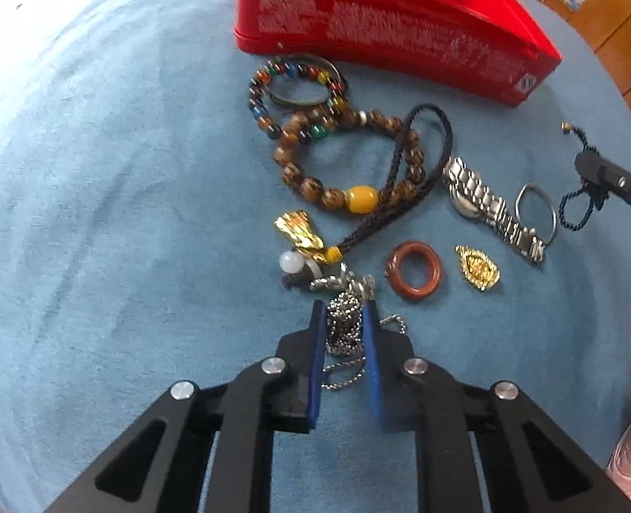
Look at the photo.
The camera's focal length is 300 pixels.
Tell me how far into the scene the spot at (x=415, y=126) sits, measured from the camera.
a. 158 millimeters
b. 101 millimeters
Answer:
a
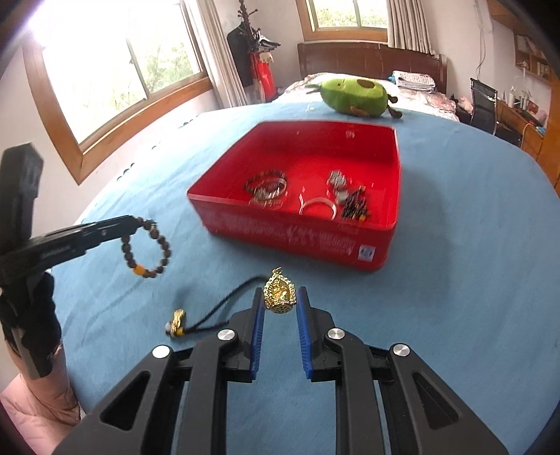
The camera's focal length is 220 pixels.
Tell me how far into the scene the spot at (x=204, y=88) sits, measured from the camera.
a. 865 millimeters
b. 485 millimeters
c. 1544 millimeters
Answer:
c
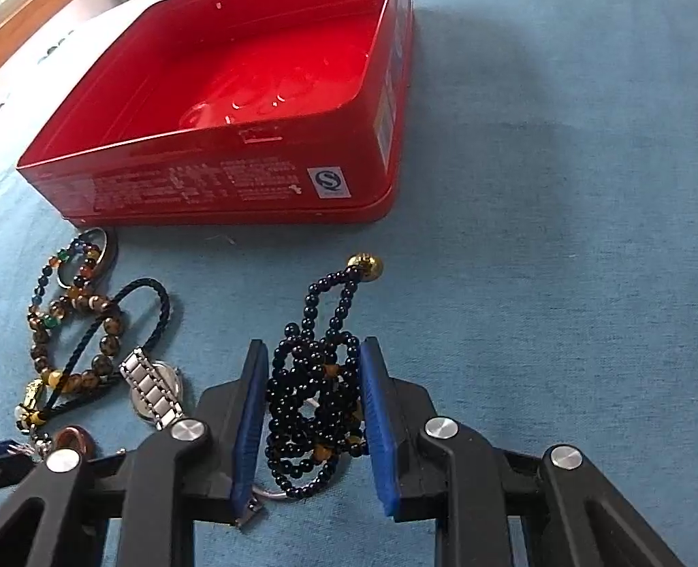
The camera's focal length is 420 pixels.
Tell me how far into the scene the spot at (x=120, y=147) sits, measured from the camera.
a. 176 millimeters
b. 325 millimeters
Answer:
a
